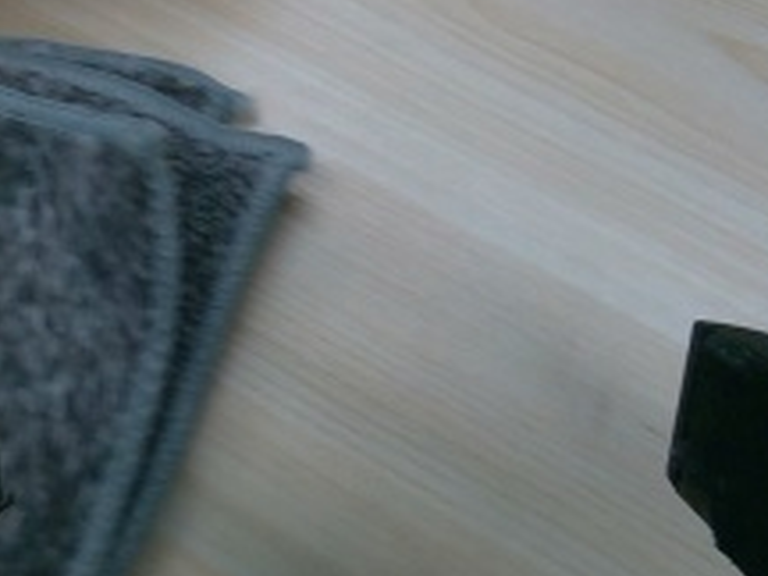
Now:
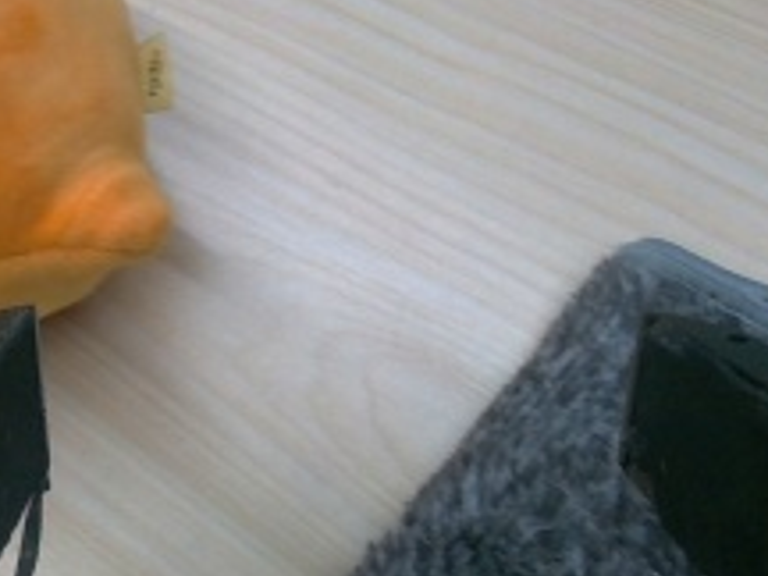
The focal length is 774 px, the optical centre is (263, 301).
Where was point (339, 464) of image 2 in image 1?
[406, 3]
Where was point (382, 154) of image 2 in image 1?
out of view
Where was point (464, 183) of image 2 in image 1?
out of view
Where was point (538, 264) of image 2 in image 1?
out of view
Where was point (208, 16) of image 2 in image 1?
out of view
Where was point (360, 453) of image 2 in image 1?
out of view
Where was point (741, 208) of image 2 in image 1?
out of view
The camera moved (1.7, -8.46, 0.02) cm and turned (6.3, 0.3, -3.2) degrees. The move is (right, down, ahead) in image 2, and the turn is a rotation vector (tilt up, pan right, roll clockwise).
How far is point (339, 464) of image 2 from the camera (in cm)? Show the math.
In image 1: (406, 3)
Lens distortion: small
Corrected for the turn = (406, 3) rotated by (-6.3, -0.3, 3.2) degrees = (410, 105)
Shift in y = 105 - 464 = -359 px
Pixels from centre = 105 - 301 = -196 px
Depth = (focal length · move down - pixels from centre · move ahead) / shift = (774 · (-8.46) - (-196) · 0.02) / (-359) = (-6548.04 - (-3.92)) / (-359) = -6544.12 / (-359) = 18.2 cm
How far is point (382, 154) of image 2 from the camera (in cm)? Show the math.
In image 1: out of view, so can't triangulate
Depth by eye ≈ 22.1 cm
